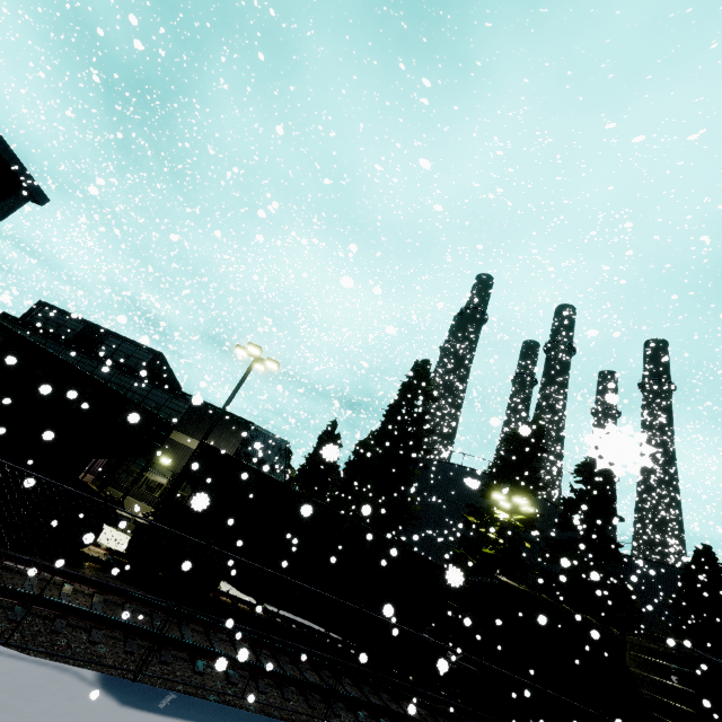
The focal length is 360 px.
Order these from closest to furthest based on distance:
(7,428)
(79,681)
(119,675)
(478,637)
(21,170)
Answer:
1. (79,681)
2. (119,675)
3. (478,637)
4. (7,428)
5. (21,170)

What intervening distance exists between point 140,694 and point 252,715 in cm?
239

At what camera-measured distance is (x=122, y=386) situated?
22.3 metres

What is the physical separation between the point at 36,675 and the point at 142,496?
635 inches

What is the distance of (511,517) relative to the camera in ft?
69.3

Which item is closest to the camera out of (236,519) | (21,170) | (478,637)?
(478,637)

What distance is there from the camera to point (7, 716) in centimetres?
454

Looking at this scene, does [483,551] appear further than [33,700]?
Yes

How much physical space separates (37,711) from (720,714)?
18.0 metres

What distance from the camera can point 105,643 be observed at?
21.3ft

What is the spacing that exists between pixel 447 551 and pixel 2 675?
1046 inches

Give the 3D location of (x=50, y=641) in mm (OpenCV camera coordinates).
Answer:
(-5045, 4550, 5859)

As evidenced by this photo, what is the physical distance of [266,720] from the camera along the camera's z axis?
7.46 m

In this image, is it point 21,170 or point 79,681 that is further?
point 21,170

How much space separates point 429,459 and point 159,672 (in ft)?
89.6

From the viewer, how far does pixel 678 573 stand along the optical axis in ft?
99.8

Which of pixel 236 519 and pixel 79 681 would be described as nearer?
pixel 79 681

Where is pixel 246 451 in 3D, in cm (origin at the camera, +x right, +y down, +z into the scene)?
(-732, 580, 2306)

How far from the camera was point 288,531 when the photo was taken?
12891 mm

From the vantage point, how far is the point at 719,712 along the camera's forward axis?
1112cm

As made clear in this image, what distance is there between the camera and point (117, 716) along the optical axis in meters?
5.52

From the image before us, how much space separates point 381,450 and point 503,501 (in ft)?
29.7

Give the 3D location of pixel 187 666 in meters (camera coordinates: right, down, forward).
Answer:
(-3.41, 6.01, 7.11)
